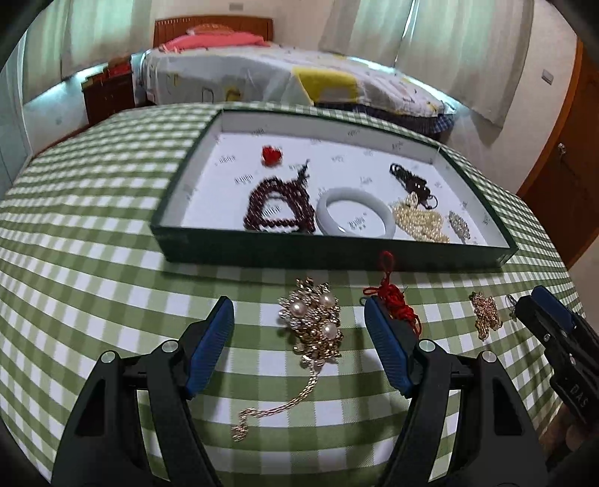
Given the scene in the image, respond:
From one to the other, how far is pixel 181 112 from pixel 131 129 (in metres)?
0.09

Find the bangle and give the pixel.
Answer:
(356, 217)

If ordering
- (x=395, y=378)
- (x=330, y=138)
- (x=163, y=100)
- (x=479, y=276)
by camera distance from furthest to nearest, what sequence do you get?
(x=163, y=100)
(x=330, y=138)
(x=479, y=276)
(x=395, y=378)

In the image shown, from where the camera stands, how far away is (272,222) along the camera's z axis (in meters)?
0.17

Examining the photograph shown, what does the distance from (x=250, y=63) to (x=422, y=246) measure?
597mm

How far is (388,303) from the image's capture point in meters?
0.13

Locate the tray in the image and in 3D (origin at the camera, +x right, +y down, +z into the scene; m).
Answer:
[179,239], at (-0.069, -0.001, 0.119)

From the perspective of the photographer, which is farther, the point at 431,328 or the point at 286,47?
the point at 286,47

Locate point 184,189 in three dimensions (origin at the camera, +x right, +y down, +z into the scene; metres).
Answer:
(-0.090, -0.040, 0.160)

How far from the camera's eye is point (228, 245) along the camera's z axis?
0.13 metres

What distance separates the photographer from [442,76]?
3.375 feet

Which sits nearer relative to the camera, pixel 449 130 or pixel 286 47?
pixel 449 130

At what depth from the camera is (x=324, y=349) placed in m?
0.11

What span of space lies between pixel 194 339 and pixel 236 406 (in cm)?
4.7

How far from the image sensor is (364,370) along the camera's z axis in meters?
0.11

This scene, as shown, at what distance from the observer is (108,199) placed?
6.44 inches

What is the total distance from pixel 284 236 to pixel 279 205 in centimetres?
7.1

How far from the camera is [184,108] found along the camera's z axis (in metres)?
0.32

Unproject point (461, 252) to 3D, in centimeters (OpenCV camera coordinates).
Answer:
(12.8, 0.9, 15.1)

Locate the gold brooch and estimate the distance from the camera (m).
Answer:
(314, 318), 0.117 m
